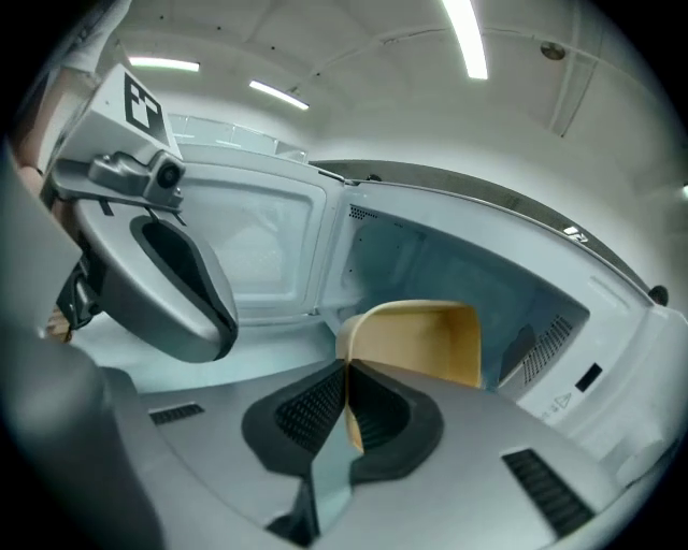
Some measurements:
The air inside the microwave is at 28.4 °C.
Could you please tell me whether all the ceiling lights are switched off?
No, they are lit.
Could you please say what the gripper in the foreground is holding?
A yellow container
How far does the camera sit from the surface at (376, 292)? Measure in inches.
15
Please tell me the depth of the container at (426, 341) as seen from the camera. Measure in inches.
6
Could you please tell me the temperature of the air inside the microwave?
28.4 °C
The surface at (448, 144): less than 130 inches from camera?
Yes.
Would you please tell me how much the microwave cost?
I can't tell the microwave's price from the photo.
